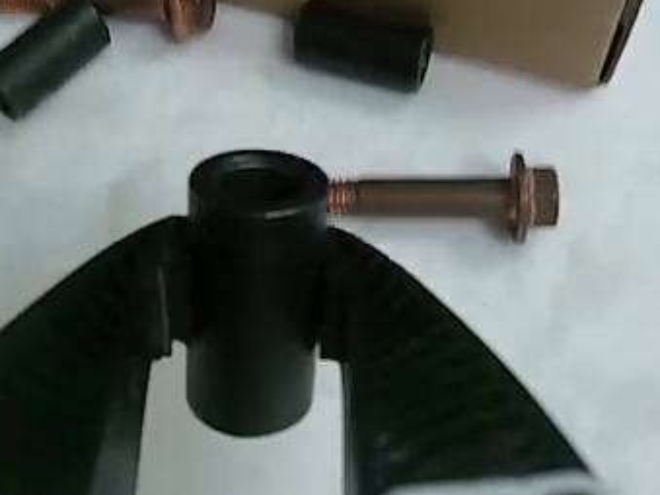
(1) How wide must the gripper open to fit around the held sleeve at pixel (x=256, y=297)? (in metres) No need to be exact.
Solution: 0.02 m.
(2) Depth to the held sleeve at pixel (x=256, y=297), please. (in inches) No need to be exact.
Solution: 5 in.
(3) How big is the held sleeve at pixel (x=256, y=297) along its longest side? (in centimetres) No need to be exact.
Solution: 4 cm.
